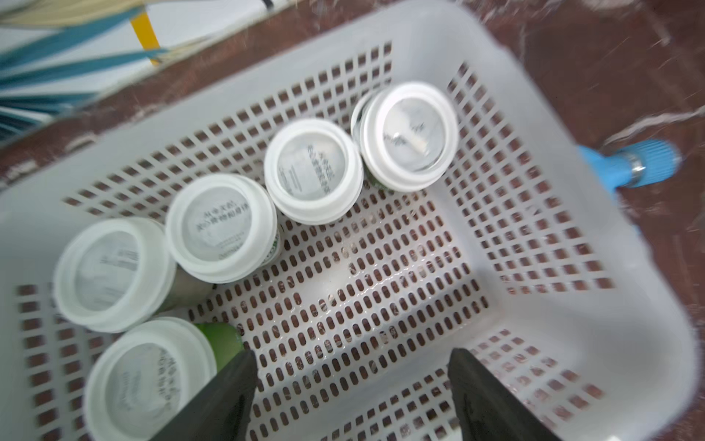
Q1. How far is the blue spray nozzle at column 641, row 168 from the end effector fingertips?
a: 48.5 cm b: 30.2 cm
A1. b

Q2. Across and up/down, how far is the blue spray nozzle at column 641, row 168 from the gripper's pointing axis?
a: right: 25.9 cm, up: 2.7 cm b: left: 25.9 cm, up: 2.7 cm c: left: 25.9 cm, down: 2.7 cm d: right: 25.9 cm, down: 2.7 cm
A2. a

